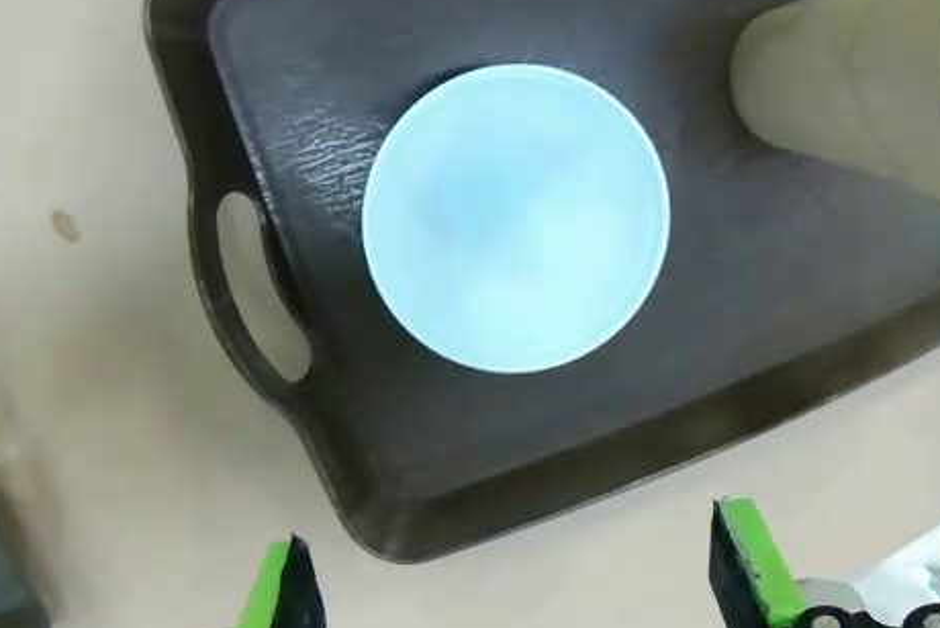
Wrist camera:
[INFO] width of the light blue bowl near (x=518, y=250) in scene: 120 mm
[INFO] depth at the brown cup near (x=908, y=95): 193 mm
